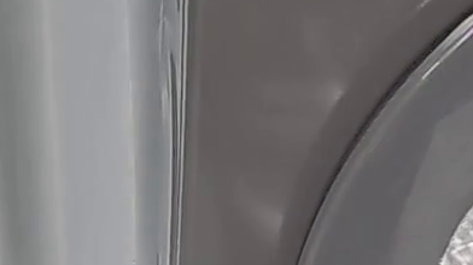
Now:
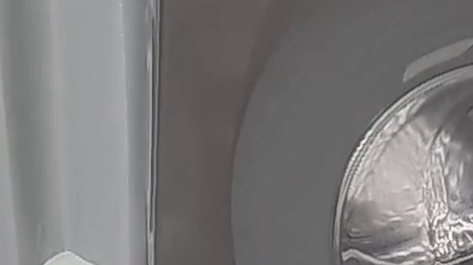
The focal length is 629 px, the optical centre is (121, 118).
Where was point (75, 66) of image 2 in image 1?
[72, 95]
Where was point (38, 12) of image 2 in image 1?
[28, 31]
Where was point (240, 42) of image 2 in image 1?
[306, 110]
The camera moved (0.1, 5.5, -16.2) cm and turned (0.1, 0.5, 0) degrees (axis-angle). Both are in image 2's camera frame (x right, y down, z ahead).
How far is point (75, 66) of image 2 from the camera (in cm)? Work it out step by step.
Match in image 1: (72, 95)
Lens distortion: small
With the camera's turn undone = (72, 95) rotated by (-0.1, -0.5, 0) degrees = (66, 96)
Disparity in y = 96 - 66 = 30 px
Pixels from centre = 96 - 118 = -22 px
Depth = (focal length · move down - pixels from centre · move ahead) / disparity = (629 · 5.5 - (-22) · (-16.2)) / 30 = (3459.5 - 356.4) / 30 = 3103.1 / 30 = 103.4 cm
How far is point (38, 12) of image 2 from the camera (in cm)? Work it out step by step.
Match in image 1: (28, 31)
Lens distortion: small
With the camera's turn undone = (28, 31) rotated by (-0.1, -0.5, 0) degrees = (22, 32)
Disparity in y = 32 - 12 = 20 px
Pixels from centre = 32 - 118 = -86 px
Depth = (focal length · move down - pixels from centre · move ahead) / disparity = (629 · 5.5 - (-86) · (-16.2)) / 20 = (3459.5 - 1393.2) / 20 = 2066.3 / 20 = 103.3 cm
